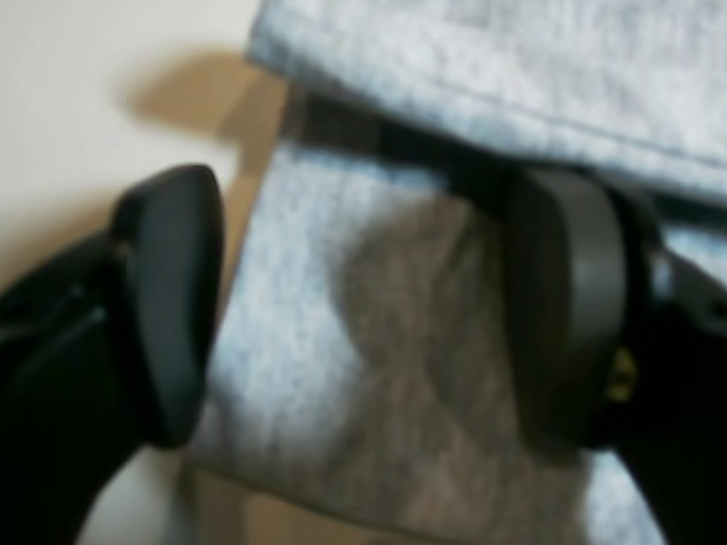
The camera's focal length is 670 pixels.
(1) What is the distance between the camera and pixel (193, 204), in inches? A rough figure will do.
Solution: Estimated at 4 in.
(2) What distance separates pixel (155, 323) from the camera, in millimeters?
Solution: Somewhere near 88 mm.
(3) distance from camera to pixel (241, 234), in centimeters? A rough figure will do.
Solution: That's 12 cm.
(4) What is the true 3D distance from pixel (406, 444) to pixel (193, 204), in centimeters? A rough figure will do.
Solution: Around 5 cm.
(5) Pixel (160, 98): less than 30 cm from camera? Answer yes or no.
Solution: yes
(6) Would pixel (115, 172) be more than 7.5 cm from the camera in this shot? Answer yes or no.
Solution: yes
